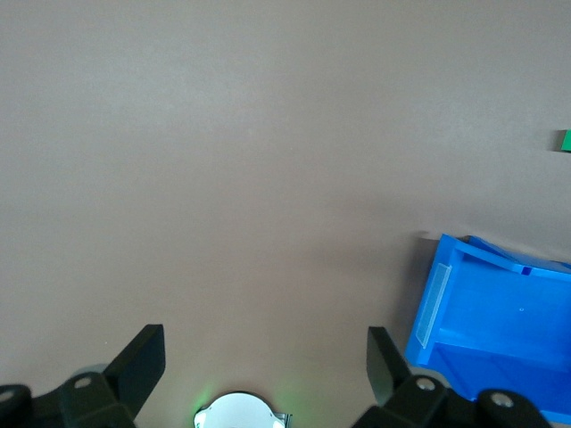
Input: From this vantage point, how far off is pixel [333, 300], in centimetres? A rough figure will do.
Output: 66 centimetres.
Input: From this vantage point, how far off is pixel [242, 316], in centimetres? A rough figure will do.
Output: 67 centimetres.
Input: From this vantage point, how far off is pixel [472, 111], in centimetres? A rough figure will do.
Output: 58 centimetres.
Input: From this vantage point, how far off is pixel [451, 102], in centimetres? A rough figure will do.
Output: 58 centimetres.
